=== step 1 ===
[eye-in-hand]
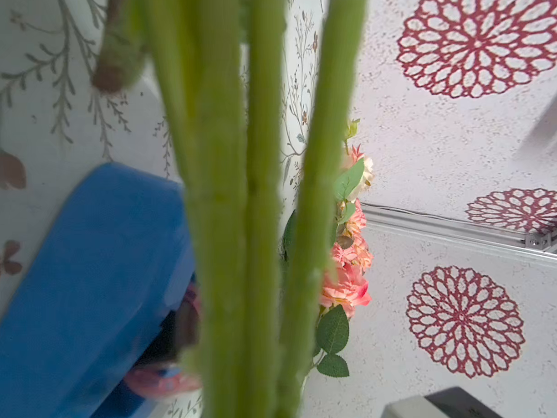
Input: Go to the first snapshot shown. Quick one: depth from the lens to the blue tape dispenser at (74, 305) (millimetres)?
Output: Roughly 87 mm from the viewpoint.
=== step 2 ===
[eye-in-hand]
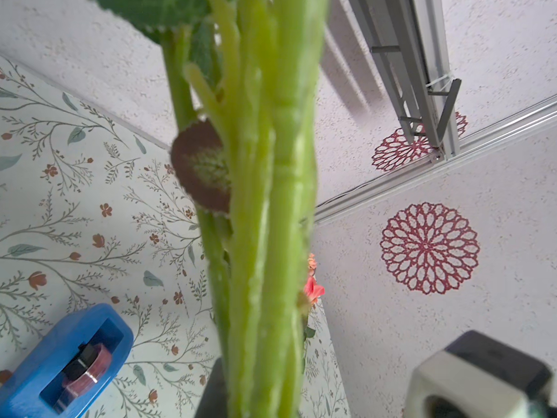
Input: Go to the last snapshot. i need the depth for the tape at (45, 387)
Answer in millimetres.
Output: Estimated at 219 mm.
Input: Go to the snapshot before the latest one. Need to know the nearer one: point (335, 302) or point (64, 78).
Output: Point (64, 78) is nearer the lens.
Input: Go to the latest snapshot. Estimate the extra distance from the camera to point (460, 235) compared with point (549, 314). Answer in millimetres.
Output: Point (460, 235) is farther by 103 mm.
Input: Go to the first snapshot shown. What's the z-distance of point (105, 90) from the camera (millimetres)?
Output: About 103 mm.
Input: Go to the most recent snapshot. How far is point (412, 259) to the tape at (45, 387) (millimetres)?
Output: approx 749 mm
